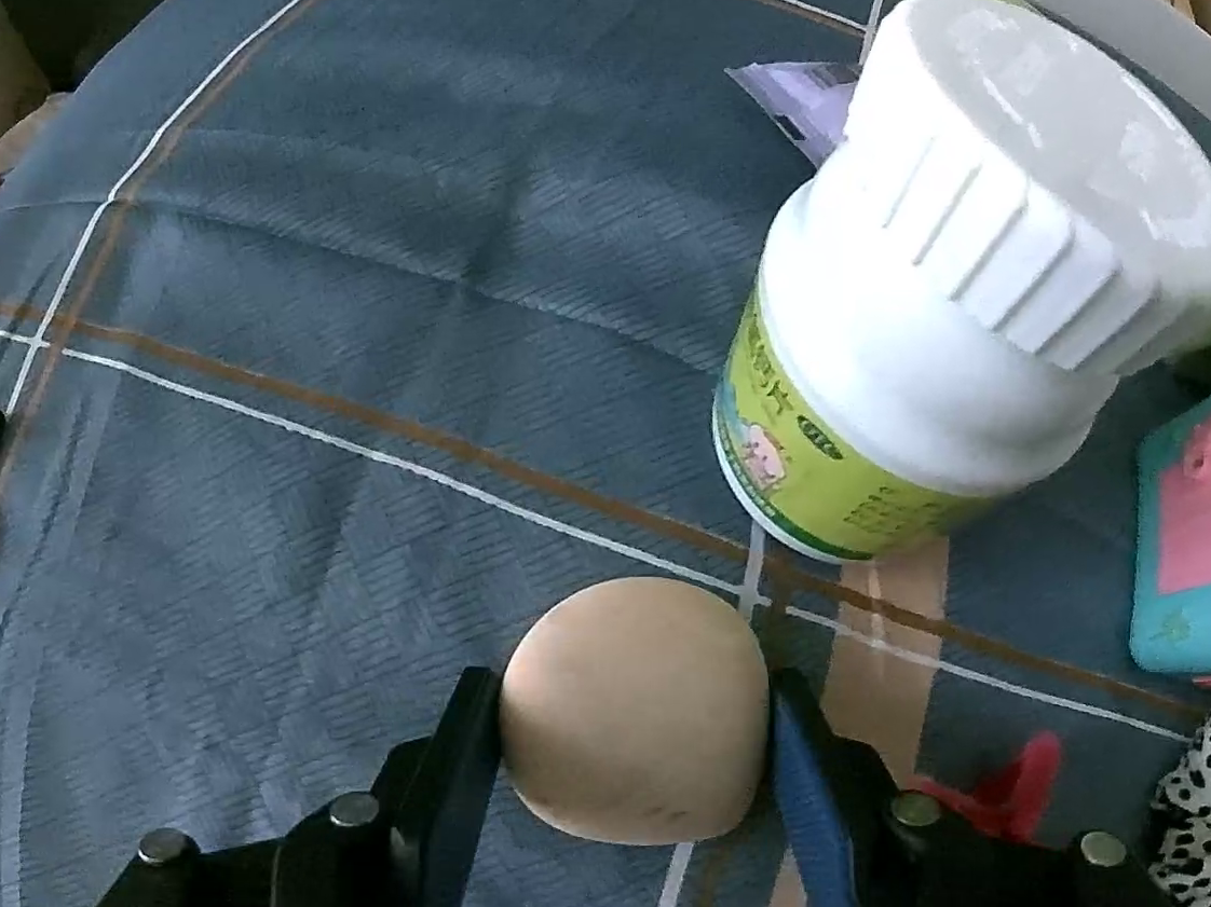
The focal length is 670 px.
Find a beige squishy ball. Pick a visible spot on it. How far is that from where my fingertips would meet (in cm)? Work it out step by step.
Where the fingertips would meet: at (624, 690), depth ≈ 13.1 cm
Beige squishy ball: at (631, 711), depth ≈ 10.5 cm
Forward = object depth − fingertip depth = 10.5 − 13.1 = -2.6 cm
Right of the fingertips ≈ 0.1 cm
Down from the fingertips ≈ -0.3 cm
Total distance = √(forward² + right² + down²) = √((-2.6)² + 0.1² + (-0.3)²) = 2.6 cm
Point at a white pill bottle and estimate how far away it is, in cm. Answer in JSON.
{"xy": [1009, 234], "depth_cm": 4.8}
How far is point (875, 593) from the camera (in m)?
0.13
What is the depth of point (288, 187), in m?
0.15
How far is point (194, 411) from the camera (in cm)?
13.2
